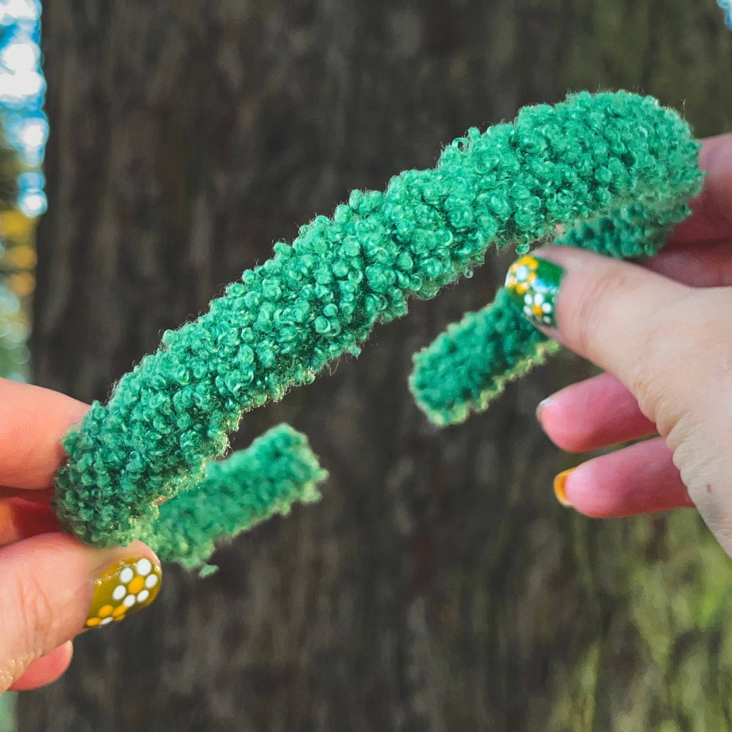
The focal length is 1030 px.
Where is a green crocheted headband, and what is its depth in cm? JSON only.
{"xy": [353, 294], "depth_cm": 17.3}
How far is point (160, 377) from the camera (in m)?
0.17
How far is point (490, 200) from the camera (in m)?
0.18
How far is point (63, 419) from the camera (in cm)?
19.2
